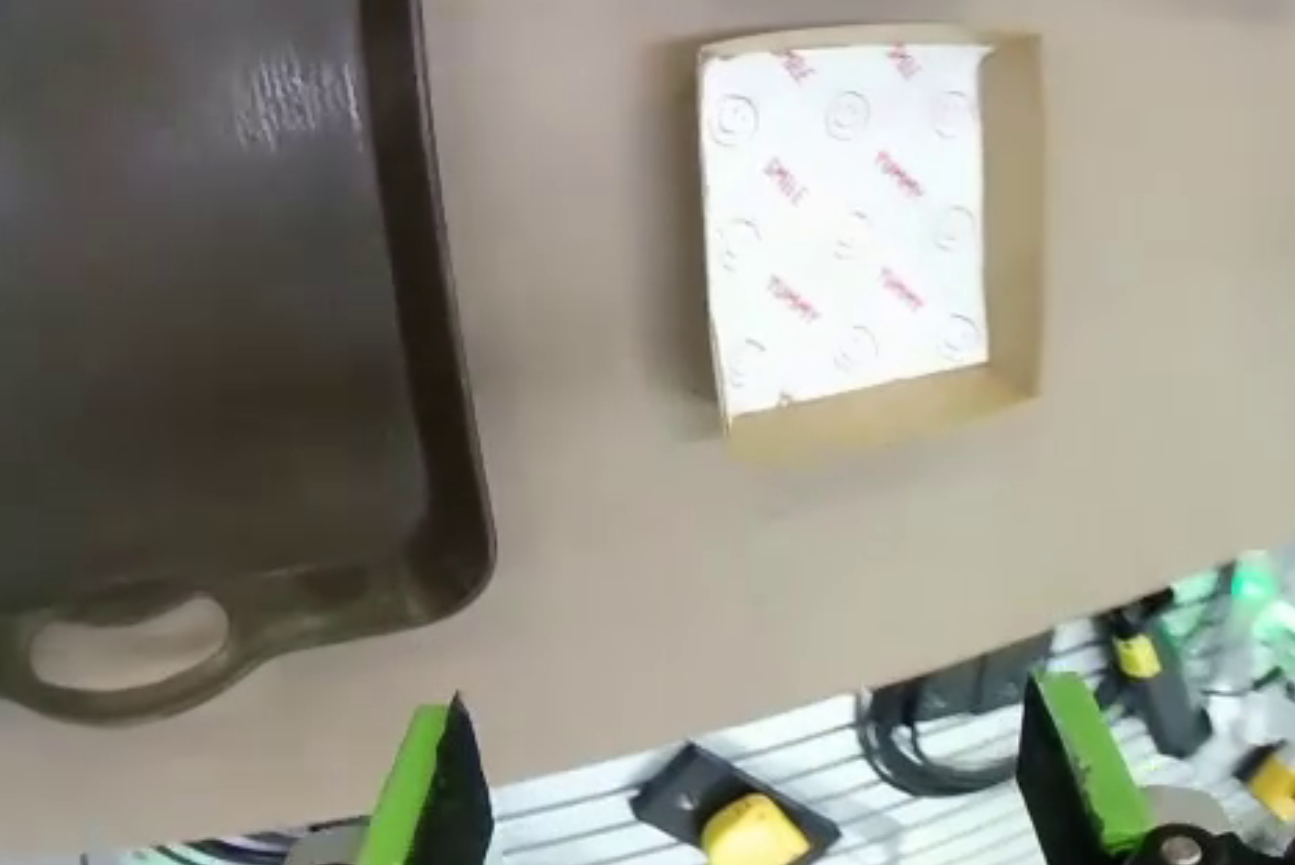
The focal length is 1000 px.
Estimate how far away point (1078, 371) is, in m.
0.43
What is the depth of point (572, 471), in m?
0.35
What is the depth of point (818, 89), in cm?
33.6
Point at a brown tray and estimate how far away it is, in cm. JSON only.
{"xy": [186, 366], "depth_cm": 28.5}
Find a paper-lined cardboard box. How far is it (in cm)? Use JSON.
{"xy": [873, 158], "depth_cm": 35.6}
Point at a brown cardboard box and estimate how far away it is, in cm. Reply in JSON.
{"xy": [793, 429], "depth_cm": 36.8}
